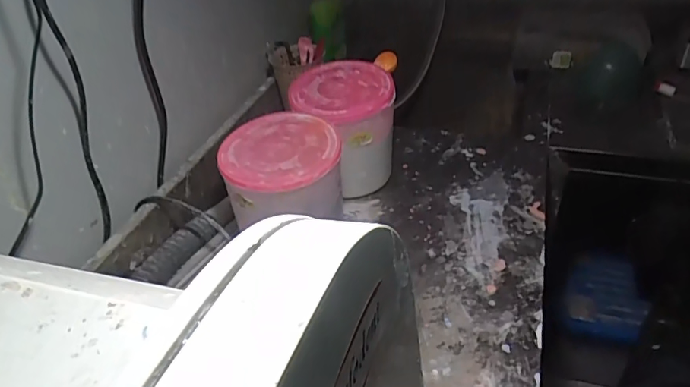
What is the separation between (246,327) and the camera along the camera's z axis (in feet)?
0.532

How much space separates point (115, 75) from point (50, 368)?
0.514 metres

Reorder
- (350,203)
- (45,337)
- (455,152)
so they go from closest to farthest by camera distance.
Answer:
(45,337)
(350,203)
(455,152)

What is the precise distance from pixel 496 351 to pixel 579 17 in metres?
0.828

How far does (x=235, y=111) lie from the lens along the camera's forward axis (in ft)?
2.940

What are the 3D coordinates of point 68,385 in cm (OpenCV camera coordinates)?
(-10.4, 7.2, 18.9)

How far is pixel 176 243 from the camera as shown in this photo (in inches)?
26.58

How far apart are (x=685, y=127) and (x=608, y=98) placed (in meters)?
0.179

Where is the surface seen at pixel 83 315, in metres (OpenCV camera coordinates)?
(-0.112, 0.053, 0.217)

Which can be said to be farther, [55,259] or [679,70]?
[679,70]

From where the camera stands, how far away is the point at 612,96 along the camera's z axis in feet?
3.257

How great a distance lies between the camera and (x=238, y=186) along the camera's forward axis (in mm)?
605

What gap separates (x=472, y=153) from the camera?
866mm

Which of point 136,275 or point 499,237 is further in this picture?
point 499,237

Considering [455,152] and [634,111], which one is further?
[634,111]

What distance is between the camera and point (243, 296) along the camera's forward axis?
0.568 ft

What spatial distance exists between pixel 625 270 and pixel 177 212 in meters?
1.222

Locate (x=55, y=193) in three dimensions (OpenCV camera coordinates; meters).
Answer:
(-0.327, 0.000, 0.567)

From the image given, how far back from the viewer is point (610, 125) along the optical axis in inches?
38.62

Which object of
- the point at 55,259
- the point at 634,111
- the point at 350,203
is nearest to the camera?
the point at 55,259

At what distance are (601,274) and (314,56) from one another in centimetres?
98.6

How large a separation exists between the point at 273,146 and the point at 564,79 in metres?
0.677

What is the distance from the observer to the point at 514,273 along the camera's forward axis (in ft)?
2.141
